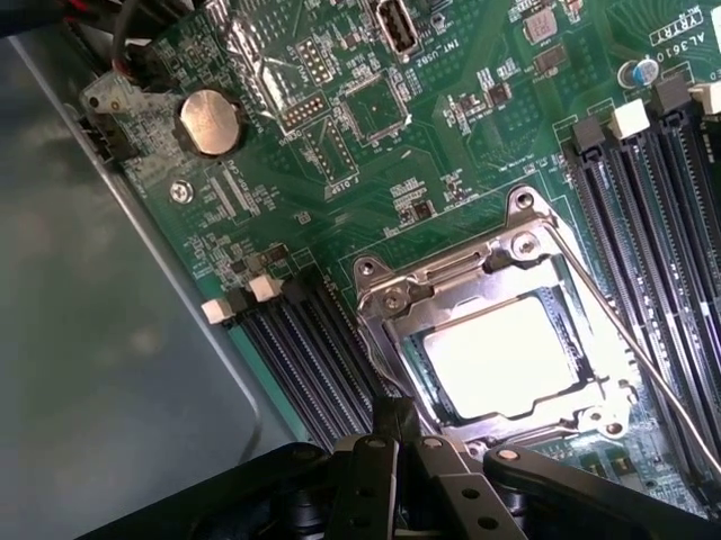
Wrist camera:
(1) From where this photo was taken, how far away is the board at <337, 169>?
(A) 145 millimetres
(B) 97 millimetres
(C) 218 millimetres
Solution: A
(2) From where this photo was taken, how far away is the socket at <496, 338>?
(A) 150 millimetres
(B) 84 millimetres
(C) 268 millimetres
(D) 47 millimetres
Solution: A
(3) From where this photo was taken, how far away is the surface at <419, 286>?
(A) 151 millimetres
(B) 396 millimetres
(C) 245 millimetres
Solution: A
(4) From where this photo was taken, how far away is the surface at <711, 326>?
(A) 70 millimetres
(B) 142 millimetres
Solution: B
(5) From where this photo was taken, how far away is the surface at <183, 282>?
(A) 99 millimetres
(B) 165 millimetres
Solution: B
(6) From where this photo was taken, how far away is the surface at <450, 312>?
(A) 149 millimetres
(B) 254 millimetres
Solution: A
